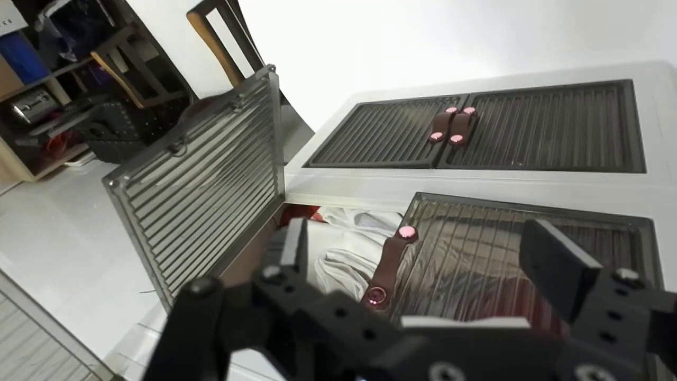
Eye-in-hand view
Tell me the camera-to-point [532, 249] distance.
15.2 cm

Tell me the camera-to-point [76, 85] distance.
193.9 cm

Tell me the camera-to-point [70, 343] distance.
32.4 cm

